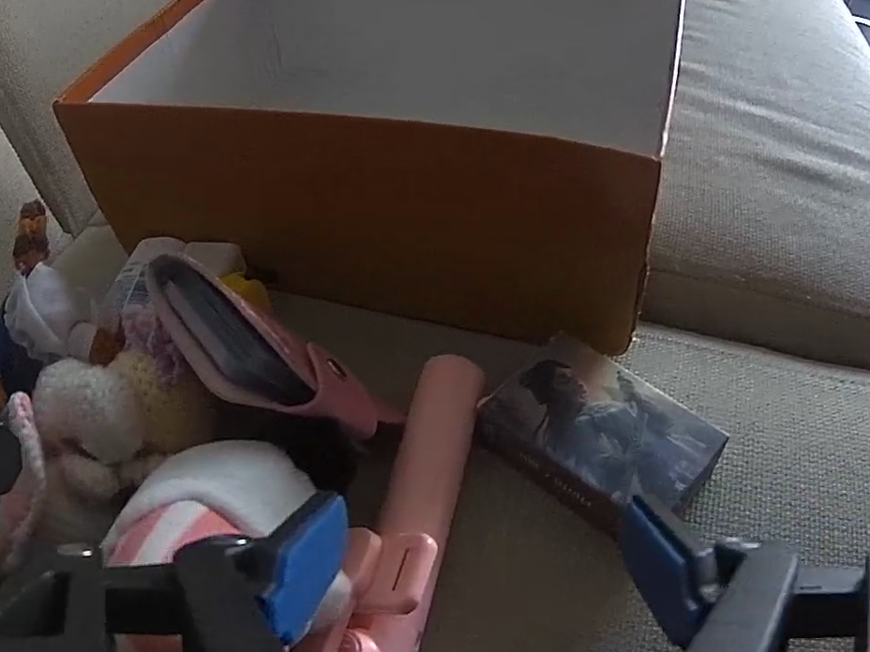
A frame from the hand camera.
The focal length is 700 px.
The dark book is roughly 0.06m across.
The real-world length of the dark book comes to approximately 0.09m.
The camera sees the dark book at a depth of 0.26m.
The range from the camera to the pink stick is 0.25m.
